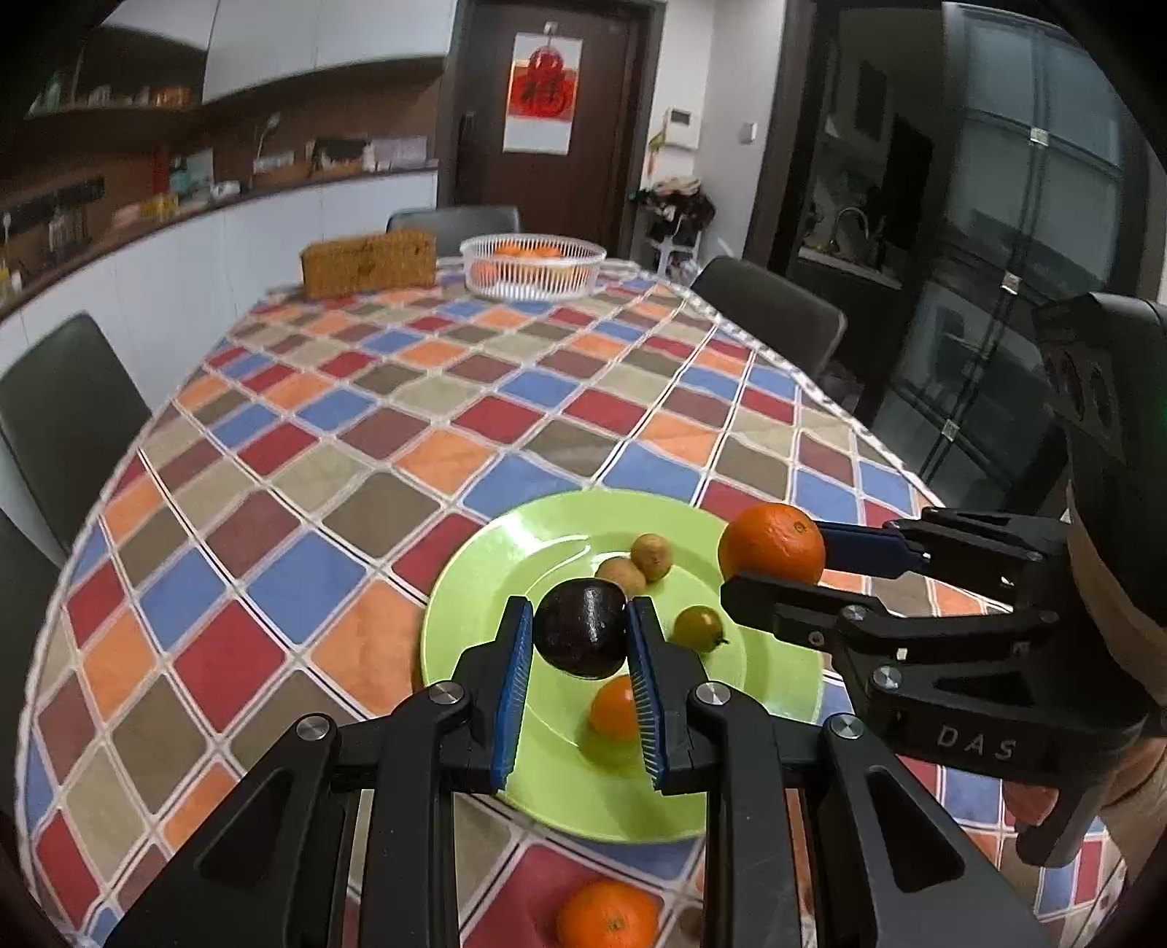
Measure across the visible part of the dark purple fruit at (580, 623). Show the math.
Real span ≈ 2.8 cm
Edges: (580, 578), (580, 678)
Span in pixels = 678 - 578 = 100 px
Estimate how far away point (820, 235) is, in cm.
210.0
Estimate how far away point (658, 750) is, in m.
0.069
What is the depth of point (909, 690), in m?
0.067
